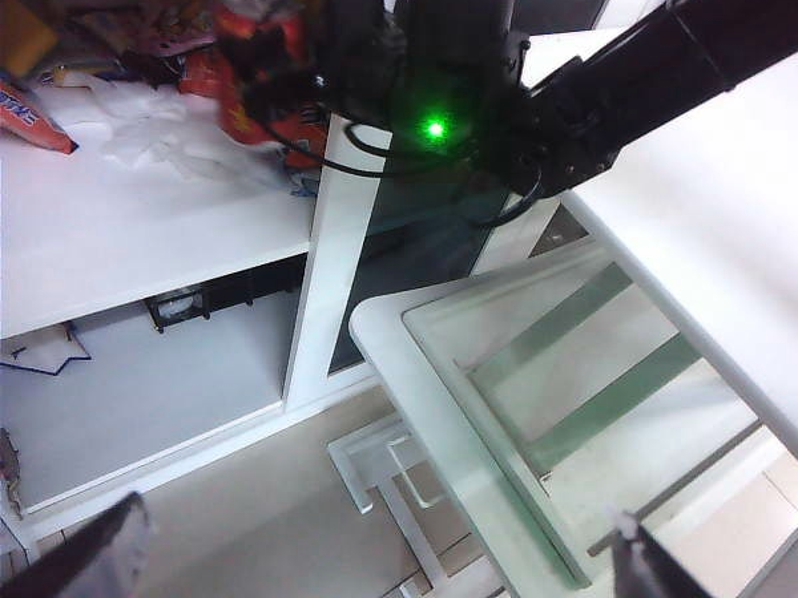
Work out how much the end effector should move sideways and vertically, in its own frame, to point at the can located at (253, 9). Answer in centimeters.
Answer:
The in-plane displacement from the gripper axis to the can located at (253, 9) amounts to 12.0 cm left and 4.0 cm up.
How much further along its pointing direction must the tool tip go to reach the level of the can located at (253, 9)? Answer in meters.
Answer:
It's 0.388 m.
